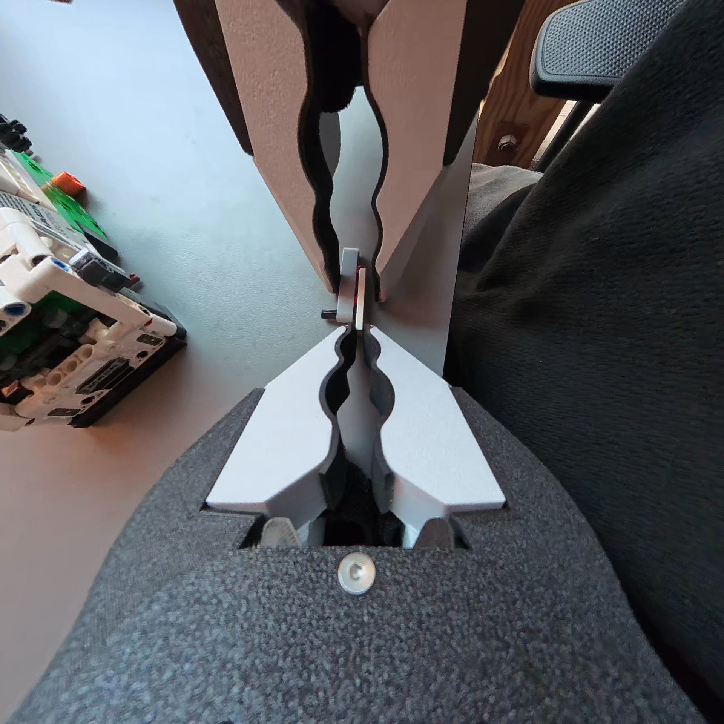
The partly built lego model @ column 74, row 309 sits 4.9 in from the camera.
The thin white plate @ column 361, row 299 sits 5.8 in from the camera.
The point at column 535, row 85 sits 9.5 in from the camera.
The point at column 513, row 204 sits 8.3 in from the camera.
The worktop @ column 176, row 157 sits 7.0 in from the camera.
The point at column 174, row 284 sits 6.5 in from the camera.
